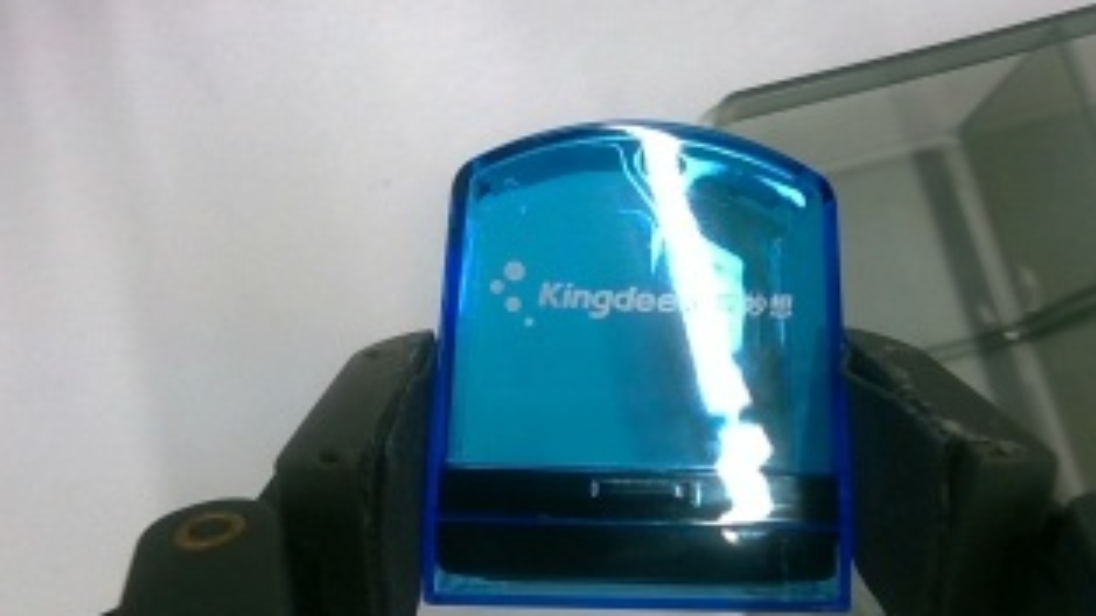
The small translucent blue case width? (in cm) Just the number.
4.8
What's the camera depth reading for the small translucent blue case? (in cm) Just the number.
8.9
